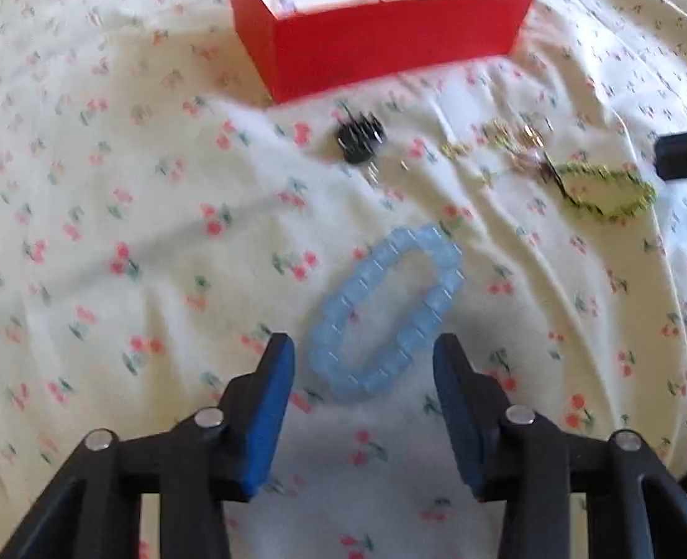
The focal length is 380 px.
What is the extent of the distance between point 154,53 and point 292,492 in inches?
9.71

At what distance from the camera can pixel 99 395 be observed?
13.2cm

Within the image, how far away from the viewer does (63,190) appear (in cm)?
16.0

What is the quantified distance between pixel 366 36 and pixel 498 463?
190 mm

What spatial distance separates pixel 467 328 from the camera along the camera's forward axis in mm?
152

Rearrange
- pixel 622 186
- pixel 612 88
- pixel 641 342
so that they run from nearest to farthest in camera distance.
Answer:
pixel 641 342 → pixel 622 186 → pixel 612 88

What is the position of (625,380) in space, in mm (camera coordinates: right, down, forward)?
(137, 53, 146)

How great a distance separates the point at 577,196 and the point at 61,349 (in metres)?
0.276

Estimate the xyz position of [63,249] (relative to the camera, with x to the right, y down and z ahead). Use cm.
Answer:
(-13.8, -1.1, 15.0)

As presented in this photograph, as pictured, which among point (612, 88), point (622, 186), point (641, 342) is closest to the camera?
point (641, 342)

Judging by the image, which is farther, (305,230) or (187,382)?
(305,230)

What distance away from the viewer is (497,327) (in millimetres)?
153

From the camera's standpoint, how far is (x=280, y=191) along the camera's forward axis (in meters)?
0.168

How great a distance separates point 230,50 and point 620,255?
0.849ft

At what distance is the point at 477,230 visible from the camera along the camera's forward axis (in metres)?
0.171

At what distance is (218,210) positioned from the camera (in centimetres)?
16.1

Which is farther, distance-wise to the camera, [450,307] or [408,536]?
[450,307]

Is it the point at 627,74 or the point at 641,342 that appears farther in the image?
the point at 627,74

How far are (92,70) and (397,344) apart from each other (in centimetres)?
24.9

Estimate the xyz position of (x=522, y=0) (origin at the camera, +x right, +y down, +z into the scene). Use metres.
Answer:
(0.112, -0.174, 0.174)

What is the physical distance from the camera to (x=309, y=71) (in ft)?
0.569

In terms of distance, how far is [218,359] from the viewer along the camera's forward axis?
0.140m

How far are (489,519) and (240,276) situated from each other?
0.145 m
